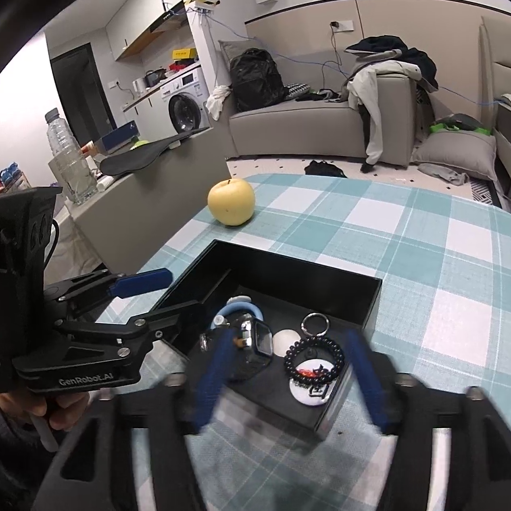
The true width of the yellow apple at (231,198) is 7.3 centimeters.
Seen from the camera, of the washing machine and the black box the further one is the washing machine.
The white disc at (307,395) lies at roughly 18.5 centimeters from the camera.
